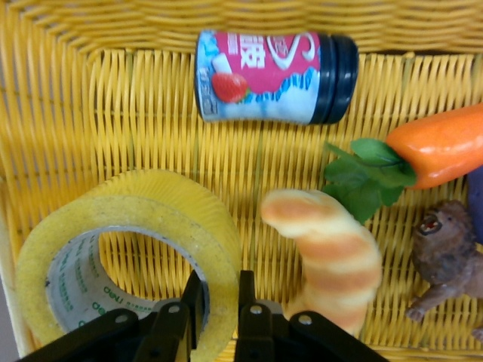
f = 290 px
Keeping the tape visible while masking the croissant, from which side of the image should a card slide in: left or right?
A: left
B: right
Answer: B
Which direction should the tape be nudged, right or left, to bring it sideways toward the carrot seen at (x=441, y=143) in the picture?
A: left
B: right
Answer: B
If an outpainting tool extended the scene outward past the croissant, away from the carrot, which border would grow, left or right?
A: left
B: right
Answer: A
